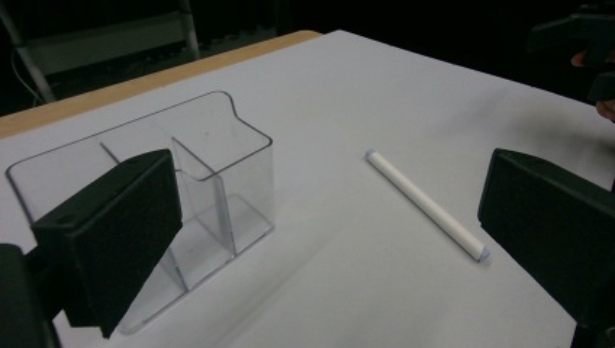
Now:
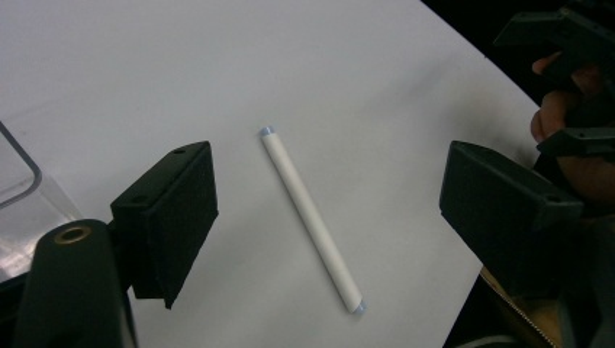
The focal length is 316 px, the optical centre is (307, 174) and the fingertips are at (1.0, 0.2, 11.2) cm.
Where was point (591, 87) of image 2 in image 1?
out of view
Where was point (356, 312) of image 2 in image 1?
[481, 258]
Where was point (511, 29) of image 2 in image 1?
[535, 37]
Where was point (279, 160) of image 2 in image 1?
[385, 167]
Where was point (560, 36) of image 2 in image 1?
[581, 32]
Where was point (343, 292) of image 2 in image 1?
[465, 245]
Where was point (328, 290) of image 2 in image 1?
[452, 247]
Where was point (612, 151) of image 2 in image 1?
out of view
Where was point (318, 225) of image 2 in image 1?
[431, 204]
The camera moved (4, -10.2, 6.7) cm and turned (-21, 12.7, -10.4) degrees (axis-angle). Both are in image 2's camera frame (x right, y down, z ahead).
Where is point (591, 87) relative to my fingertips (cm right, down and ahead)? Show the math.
Same point in image 1: out of view, so can't triangulate
Depth ≈ 24.7 cm
Right of the camera ≈ 22.4 cm
Down from the camera ≈ -6.8 cm
From the fingertips = (right, down, depth) − fingertips = (22.4, -6.8, 24.7) − (1.0, 0.2, 11.2) = (21.4, -7.0, 13.5) cm
Would closing now pinch that exact spot? no
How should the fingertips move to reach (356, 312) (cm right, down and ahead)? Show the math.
Same point in image 1: (481, 258)
Lens distortion: small
With the camera's turn undone = (481, 258) rotated by (21, -12.7, 10.4) degrees = (388, 159)
Shift in y = 159 − 312 = -153 px
Pixels from centre = 159 − 174 = -15 px
Depth = (focal length × move down − pixels from centre × move ahead) ÷ shift = (316 × (-10.2) − (-15) × 6.7) ÷ (-153) = (-3223.2 − (-100.5)) ÷ (-153) = -3122.7 ÷ (-153) = 20.4 cm
Right of the camera = (x − centre x) × depth ÷ focal length = (356 − 307) × 20.4 ÷ 316 = 3.2 cm
Down from the camera = (y − centre y) × depth ÷ focal length = (312 − 174) × 20.4 ÷ 316 = 8.9 cm
From the fingertips = (right, down, depth) − fingertips = (3.2, 8.9, 20.4) − (1.0, 0.2, 11.2) = (2.2, 8.7, 9.2) cm
Would closing now pinch that exact spot? no
